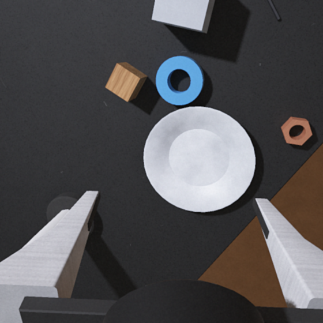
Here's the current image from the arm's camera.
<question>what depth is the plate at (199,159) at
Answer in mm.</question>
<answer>roughly 457mm</answer>
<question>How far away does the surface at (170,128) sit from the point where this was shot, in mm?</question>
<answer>roughly 442mm</answer>
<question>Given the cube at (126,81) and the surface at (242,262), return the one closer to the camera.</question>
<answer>the cube at (126,81)</answer>
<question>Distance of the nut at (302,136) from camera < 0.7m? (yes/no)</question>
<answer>yes</answer>
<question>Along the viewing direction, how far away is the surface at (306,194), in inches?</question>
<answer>roughly 53.0in</answer>
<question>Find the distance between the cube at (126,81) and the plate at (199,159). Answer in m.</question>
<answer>roughly 0.154m</answer>
